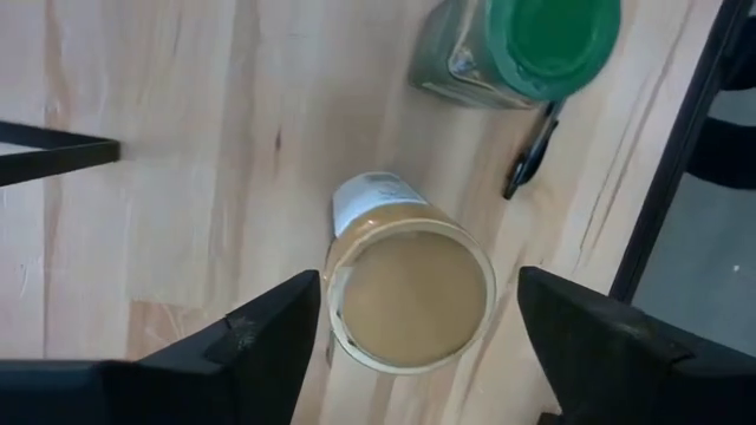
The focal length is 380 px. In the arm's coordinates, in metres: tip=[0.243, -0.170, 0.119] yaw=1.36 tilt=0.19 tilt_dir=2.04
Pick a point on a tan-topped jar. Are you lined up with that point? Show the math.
Tan-topped jar: at (408, 273)
Going straight down, the gripper lands at: (405, 264)
Offset right in the image: about 0.001 m
Offset up in the image: about -0.003 m
Image right, in the arm's axes = (cos(yaw), sin(yaw)) = (cos(1.36), sin(1.36)) = (0.209, 0.978)
Image up, in the arm's axes = (-sin(yaw), cos(yaw)) = (-0.978, 0.209)
Move = offset right * image right + offset up * image up = 0.001 * (0.209, 0.978) + (-0.003) * (-0.978, 0.209) = (0.003, 0.000) m
New position = tip + move = (0.243, -0.170) + (0.003, 0.000) = (0.246, -0.170) m
Distance to move = sqrt(0.003^2 + 0.000^2) = 0.003 m
Lined up (within 0.02 m)? 0.003 < 0.02, so yes
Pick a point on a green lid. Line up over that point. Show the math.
Green lid: at (549, 36)
Going straight down, the gripper lands at: (405, 264)
Offset right in the image: about 0.045 m
Offset up in the image: about 0.071 m
Image right, in the arm's axes = (cos(yaw), sin(yaw)) = (cos(1.36), sin(1.36)) = (0.209, 0.978)
Image up, in the arm's axes = (-sin(yaw), cos(yaw)) = (-0.978, 0.209)
Move = offset right * image right + offset up * image up = 0.045 * (0.209, 0.978) + 0.071 * (-0.978, 0.209) = (-0.060, 0.059) m
New position = tip + move = (0.243, -0.170) + (-0.060, 0.059) = (0.183, -0.111) m
Distance to move = sqrt((-0.060)^2 + 0.059^2) = 0.084 m
Lined up to begin with (within 0.02 m)? 0.084 >= 0.02, so no
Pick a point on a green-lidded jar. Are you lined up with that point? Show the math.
Green-lidded jar: at (510, 53)
Going straight down, the gripper lands at: (405, 264)
Offset right in the image: about 0.033 m
Offset up in the image: about 0.065 m
Image right, in the arm's axes = (cos(yaw), sin(yaw)) = (cos(1.36), sin(1.36)) = (0.209, 0.978)
Image up, in the arm's axes = (-sin(yaw), cos(yaw)) = (-0.978, 0.209)
Move = offset right * image right + offset up * image up = 0.033 * (0.209, 0.978) + 0.065 * (-0.978, 0.209) = (-0.057, 0.046) m
New position = tip + move = (0.243, -0.170) + (-0.057, 0.046) = (0.186, -0.124) m
Distance to move = sqrt((-0.057)^2 + 0.046^2) = 0.073 m
Lined up (within 0.02 m)? 0.073 >= 0.02, so no
